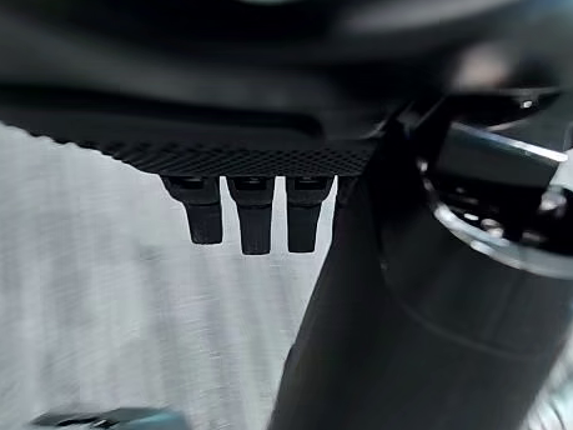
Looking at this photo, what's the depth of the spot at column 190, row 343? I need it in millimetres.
588 mm.

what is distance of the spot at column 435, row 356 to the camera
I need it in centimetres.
6.6 cm.

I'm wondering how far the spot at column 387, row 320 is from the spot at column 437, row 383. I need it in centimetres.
1.4 cm.

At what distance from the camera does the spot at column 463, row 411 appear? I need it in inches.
2.8 in.

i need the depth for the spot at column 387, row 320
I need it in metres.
0.069 m.

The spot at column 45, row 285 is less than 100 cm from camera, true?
Yes.

